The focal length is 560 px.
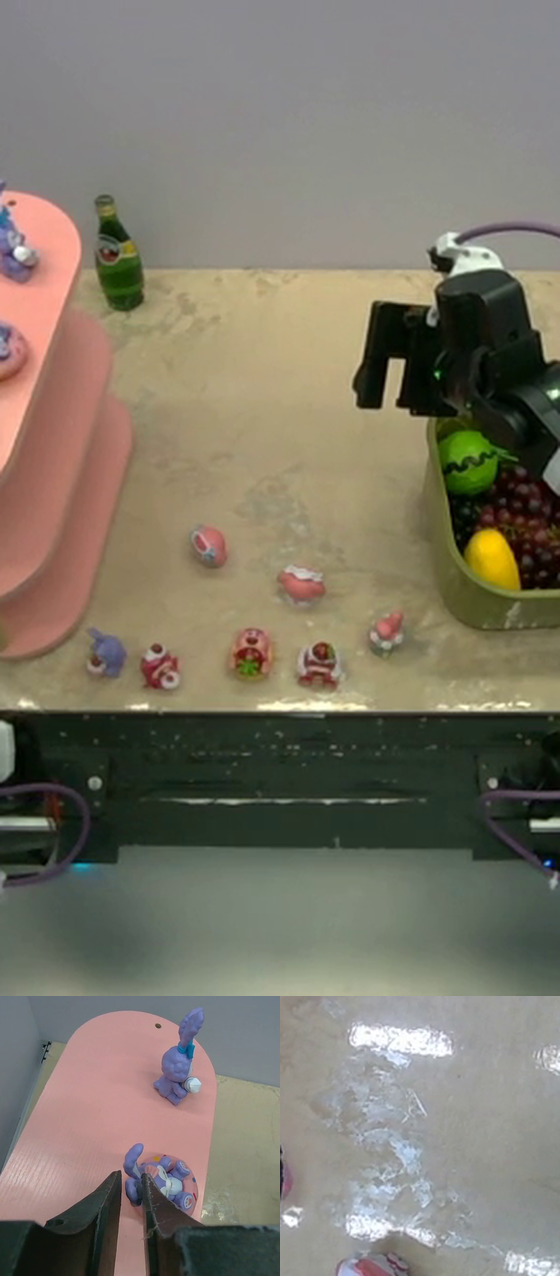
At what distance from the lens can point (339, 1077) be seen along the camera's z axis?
44.4 centimetres

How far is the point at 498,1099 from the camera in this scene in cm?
40.7

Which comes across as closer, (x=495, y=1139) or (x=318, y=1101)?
(x=495, y=1139)

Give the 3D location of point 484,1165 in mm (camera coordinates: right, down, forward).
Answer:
(47, 21, 412)

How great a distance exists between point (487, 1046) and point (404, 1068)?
0.216 ft

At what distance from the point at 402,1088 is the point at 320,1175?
97 millimetres

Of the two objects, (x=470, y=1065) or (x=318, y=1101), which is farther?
(x=318, y=1101)

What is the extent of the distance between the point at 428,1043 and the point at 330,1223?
0.531 feet

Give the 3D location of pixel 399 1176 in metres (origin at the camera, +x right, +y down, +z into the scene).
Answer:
(-0.016, 0.030, 0.433)

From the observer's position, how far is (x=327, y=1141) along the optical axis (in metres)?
0.45

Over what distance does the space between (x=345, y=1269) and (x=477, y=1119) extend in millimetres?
140

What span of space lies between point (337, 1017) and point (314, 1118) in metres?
0.08

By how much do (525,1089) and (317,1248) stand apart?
207 mm

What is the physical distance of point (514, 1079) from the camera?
1.321 ft

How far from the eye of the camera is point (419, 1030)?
0.42 meters

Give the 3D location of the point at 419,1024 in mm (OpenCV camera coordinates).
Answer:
(-1, -85, 423)

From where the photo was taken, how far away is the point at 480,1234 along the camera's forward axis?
41.6 cm

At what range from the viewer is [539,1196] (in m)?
0.40

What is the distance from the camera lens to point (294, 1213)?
461mm

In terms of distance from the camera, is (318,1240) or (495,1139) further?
(318,1240)

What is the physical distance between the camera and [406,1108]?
1.406 ft
